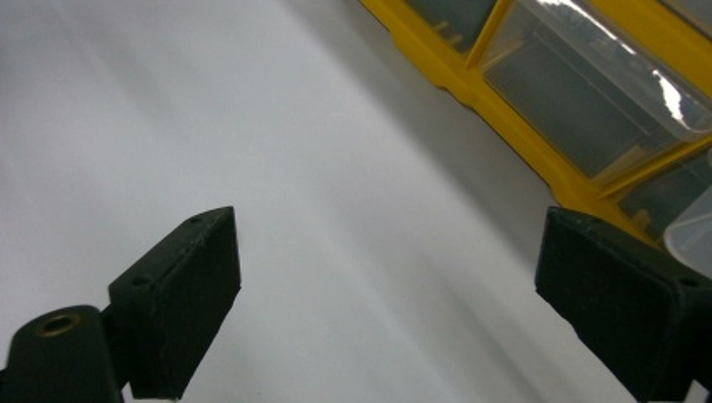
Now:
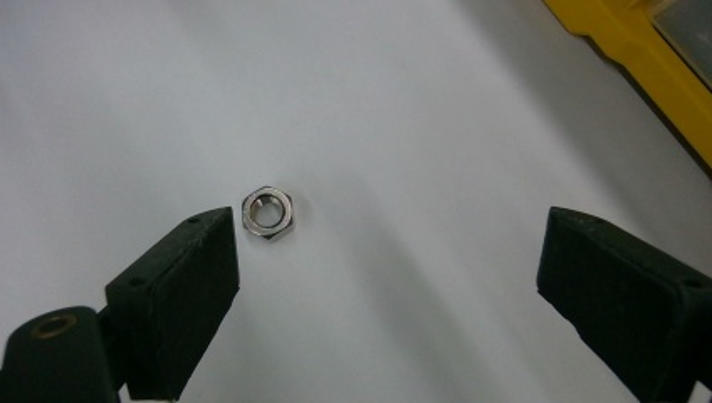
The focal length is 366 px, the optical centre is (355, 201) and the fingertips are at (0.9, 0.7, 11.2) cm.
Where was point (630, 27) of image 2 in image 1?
[468, 83]
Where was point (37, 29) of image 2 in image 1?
[27, 118]
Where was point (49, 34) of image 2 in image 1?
[36, 120]
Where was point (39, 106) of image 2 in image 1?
[30, 175]
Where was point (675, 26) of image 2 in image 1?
[496, 80]
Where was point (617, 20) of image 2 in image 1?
[458, 77]
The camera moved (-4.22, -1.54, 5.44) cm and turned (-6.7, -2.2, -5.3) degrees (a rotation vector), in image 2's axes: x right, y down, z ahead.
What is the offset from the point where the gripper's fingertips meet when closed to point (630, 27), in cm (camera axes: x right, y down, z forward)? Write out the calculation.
In image 1: (468, 83)
Lens distortion: small
Corrected for the turn = (468, 83) rotated by (6.7, 2.2, 5.3) degrees = (502, 44)
Parallax in x = 502 − 630 = -128 px
Pixels from centre = 502 − 355 = 147 px
Depth = (focal length × move right − pixels from centre × move ahead) ÷ parallax = (366 × (-4.22) − 147 × 5.44) ÷ (-128) = (-1544.52 − 799.68) ÷ (-128) = -2344.2 ÷ (-128) = 18.3 cm
Right of the camera ≈ 13.9 cm
Down from the camera ≈ -8.8 cm
Offset = (right, down, depth) − fingertips = (13.9, -8.8, 18.3) − (0.9, 0.7, 11.2) = (13.0, -9.5, 7.1) cm
Between the fingers? no
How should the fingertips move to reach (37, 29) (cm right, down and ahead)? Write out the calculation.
In image 1: (27, 118)
Lens distortion: small
Corrected for the turn = (27, 118) rotated by (6.7, 2.2, 5.3) degrees = (51, 45)
Parallax in y = 45 − 29 = 16 px
Pixels from centre = 45 − 201 = -156 px
Depth = (focal length × move down − pixels from centre × move ahead) ÷ parallax = (366 × (-1.54) − (-156) × 5.44) ÷ 16 = (-563.64 − (-848.64)) ÷ 16 = 285 ÷ 16 = 17.8 cm
Right of the camera = (x − centre x) × depth ÷ focal length = (37 − 355) × 17.8 ÷ 366 = -15.5 cm
Down from the camera = (y − centre y) × depth ÷ focal length = (29 − 201) × 17.8 ÷ 366 = -8.4 cm
Offset = (right, down, depth) − fingertips = (-15.5, -8.4, 17.8) − (0.9, 0.7, 11.2) = (-16.4, -9.1, 6.6) cm
Between the fingers? no
